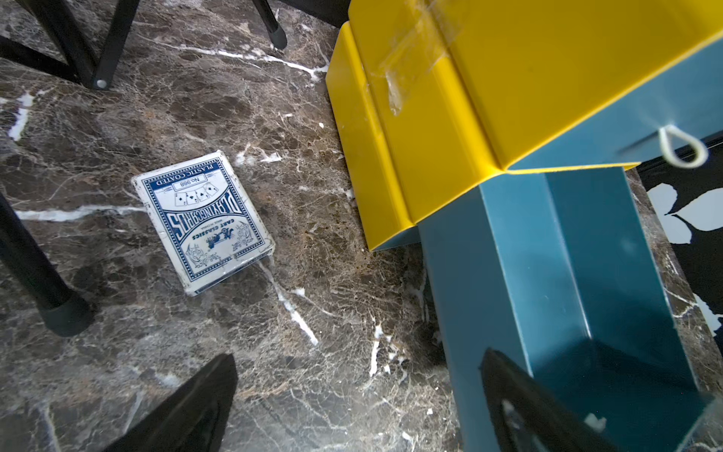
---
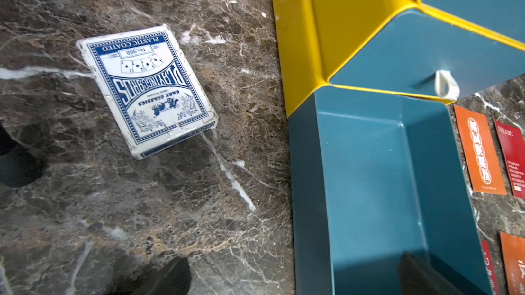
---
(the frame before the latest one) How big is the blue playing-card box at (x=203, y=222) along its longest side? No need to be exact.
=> around 9 cm
